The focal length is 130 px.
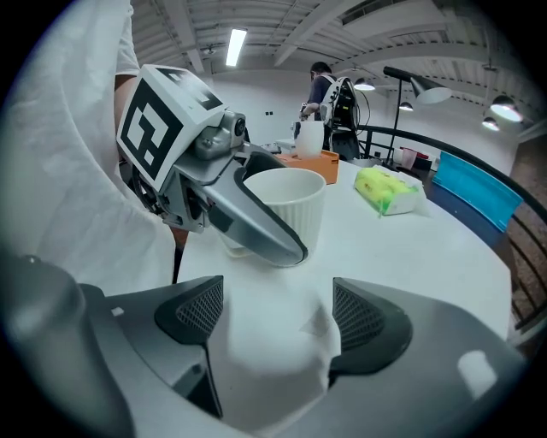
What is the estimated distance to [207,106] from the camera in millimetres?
90

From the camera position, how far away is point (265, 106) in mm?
3013

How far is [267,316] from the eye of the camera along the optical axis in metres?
0.114

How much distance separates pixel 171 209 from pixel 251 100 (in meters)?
4.228

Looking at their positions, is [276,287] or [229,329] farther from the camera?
[276,287]

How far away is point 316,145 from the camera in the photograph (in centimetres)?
28.3

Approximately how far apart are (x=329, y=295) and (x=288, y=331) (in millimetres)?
58

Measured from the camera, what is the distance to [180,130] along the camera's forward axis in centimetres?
7.3

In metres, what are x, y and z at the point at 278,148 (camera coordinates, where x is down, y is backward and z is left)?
(-0.939, -1.670, -0.057)

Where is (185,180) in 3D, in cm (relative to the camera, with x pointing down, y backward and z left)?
(-3.1, -9.9, 7.8)

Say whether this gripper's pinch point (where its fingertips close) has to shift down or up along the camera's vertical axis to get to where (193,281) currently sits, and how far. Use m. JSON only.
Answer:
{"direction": "up", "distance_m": 0.020}

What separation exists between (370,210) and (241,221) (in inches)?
10.28

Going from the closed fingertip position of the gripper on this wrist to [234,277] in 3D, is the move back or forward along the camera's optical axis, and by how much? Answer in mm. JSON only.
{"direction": "forward", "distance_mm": 47}

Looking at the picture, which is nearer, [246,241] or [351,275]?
[246,241]

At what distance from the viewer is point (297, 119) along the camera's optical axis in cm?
338.5

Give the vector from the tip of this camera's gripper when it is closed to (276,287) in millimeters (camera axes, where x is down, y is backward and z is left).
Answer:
(30, -33, -10)

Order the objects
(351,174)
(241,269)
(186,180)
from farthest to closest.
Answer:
1. (351,174)
2. (241,269)
3. (186,180)

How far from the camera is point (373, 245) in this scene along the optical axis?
0.167 m

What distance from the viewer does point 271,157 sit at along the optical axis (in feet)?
0.520

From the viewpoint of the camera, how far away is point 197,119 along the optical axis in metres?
0.075

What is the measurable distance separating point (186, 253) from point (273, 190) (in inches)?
6.96

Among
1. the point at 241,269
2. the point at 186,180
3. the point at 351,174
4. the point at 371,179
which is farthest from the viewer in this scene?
the point at 351,174

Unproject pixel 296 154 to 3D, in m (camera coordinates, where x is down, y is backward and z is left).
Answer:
(-0.188, -0.368, -0.067)

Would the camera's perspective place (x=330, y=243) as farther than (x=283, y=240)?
Yes

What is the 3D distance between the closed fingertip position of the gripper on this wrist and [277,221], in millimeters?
49

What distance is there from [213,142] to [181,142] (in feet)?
0.102

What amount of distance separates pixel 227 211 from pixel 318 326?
0.137 meters
